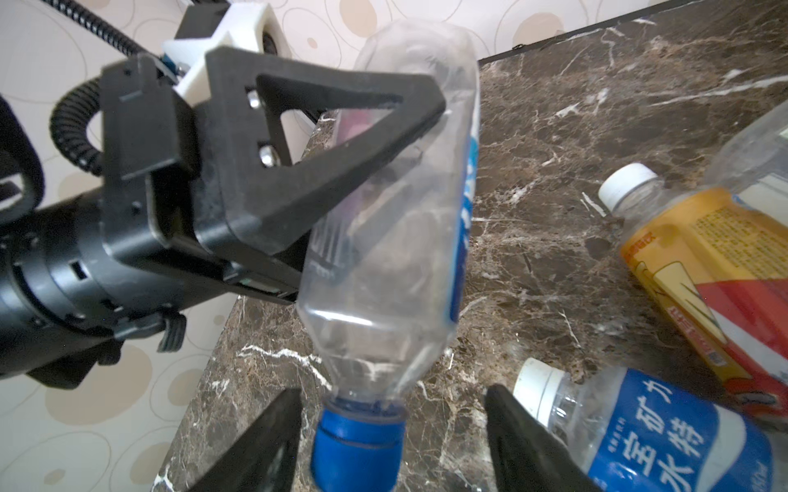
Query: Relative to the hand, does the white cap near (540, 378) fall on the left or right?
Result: Measured against the claw, the white cap near (540, 378) lies right.
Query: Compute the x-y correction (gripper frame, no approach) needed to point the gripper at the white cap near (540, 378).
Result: To center the white cap near (540, 378) on the tool axis, the gripper moves 8.6 cm right and 4.9 cm down.
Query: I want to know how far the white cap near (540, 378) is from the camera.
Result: Looking through the camera, the white cap near (540, 378) is about 15.8 cm away.
